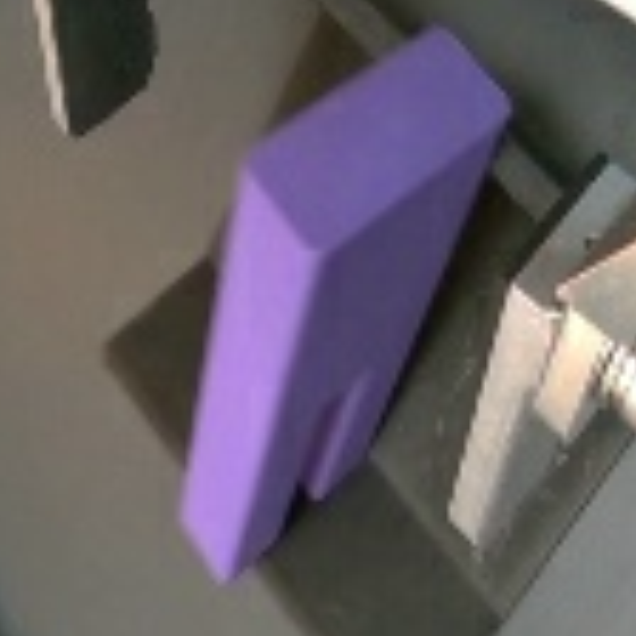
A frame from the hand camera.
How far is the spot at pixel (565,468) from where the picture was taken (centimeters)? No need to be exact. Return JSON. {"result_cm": 23}
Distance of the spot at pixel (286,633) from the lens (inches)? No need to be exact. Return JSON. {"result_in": 11}
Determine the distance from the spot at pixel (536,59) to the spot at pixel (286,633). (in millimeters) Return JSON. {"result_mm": 143}
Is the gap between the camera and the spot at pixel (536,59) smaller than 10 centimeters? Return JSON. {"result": false}
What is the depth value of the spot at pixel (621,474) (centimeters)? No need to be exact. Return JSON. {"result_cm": 23}
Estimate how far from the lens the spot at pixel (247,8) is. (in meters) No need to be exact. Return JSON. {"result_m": 0.27}
